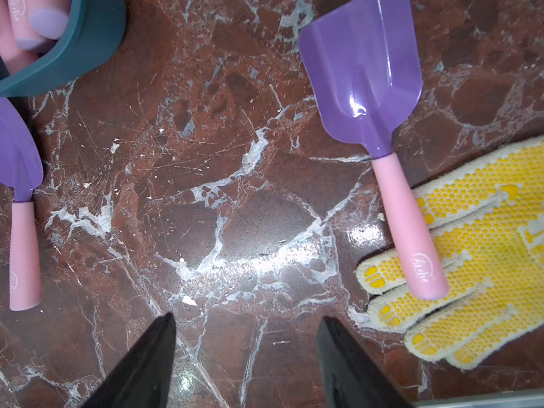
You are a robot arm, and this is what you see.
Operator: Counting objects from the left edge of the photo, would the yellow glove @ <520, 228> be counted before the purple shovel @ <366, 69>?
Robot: no
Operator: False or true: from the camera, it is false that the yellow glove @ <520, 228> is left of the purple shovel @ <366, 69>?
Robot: true
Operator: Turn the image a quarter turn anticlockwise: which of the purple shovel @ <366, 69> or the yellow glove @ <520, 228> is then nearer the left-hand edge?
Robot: the purple shovel
